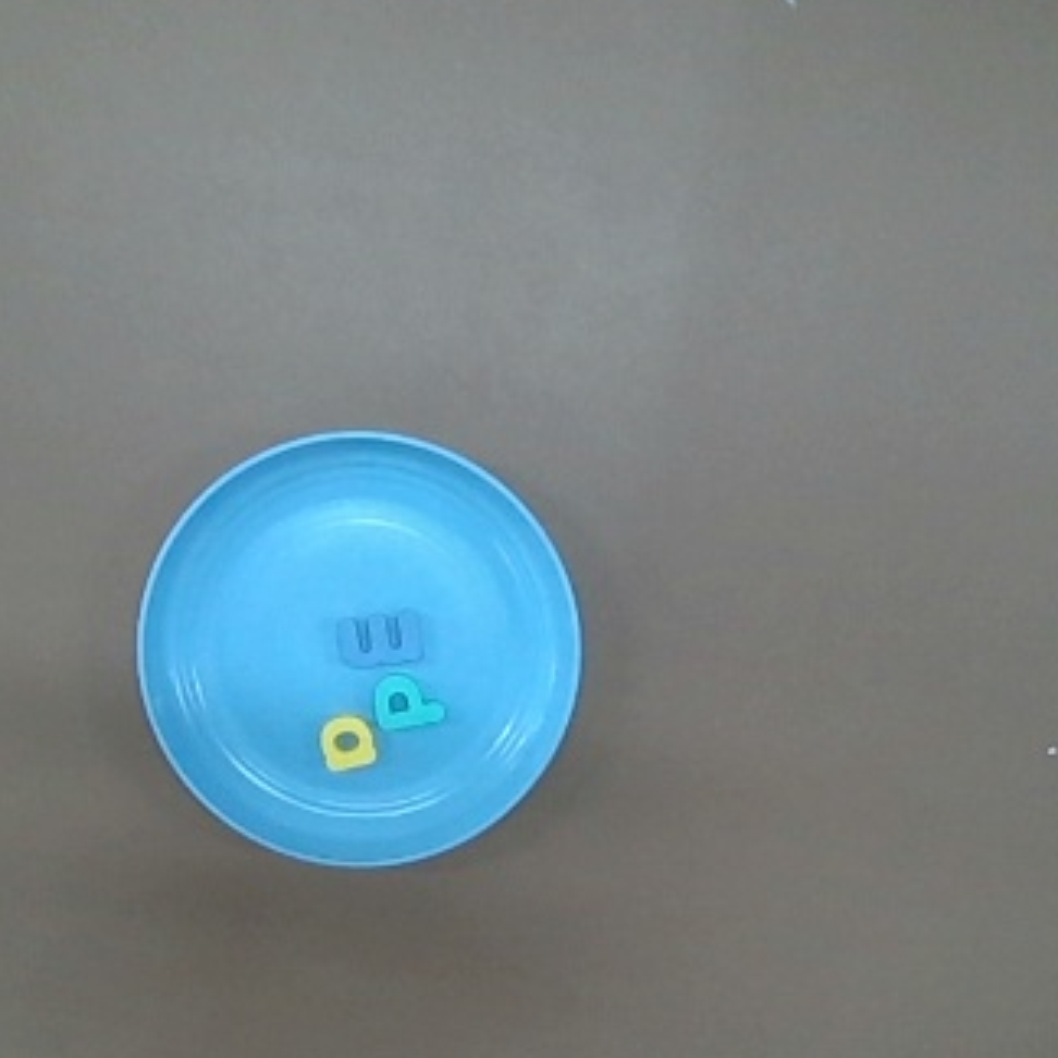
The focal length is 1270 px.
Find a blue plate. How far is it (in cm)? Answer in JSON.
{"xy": [360, 631], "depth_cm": 58.6}
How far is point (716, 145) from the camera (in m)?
0.560
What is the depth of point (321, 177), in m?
0.560
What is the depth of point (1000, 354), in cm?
57.6
